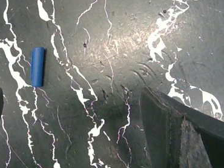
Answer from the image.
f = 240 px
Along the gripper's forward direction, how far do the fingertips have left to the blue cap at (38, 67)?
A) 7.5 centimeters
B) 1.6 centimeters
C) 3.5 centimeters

A)

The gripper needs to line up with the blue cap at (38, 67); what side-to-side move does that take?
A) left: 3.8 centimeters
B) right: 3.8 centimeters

A)

